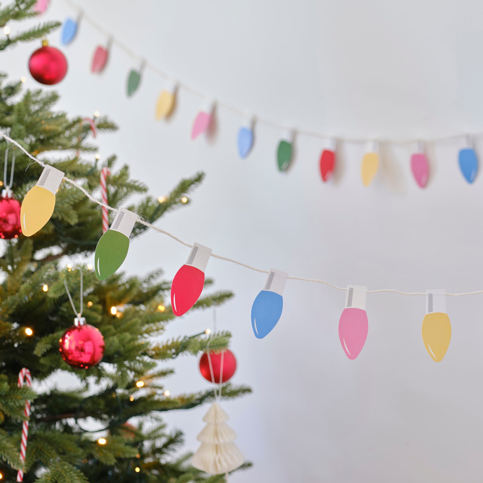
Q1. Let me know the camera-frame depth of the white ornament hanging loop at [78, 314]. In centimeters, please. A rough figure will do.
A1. 117 cm

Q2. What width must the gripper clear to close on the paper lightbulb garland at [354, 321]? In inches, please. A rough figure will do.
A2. 2 in

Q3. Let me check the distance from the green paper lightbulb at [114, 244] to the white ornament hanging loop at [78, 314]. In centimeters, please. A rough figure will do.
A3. 23 cm

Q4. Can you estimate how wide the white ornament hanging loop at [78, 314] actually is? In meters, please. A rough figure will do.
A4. 0.02 m

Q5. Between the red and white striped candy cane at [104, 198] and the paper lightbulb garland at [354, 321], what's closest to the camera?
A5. The paper lightbulb garland

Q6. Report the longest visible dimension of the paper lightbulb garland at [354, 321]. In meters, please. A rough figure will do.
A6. 0.11 m

